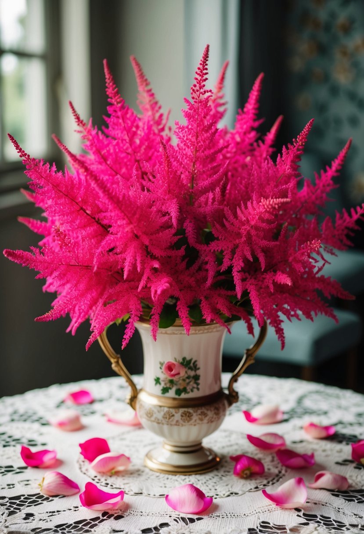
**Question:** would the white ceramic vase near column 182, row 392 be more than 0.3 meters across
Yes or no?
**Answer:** no

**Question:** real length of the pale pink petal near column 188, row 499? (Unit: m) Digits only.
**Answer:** 0.05

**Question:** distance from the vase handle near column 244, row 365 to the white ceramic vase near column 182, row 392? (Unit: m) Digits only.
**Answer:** 0.10

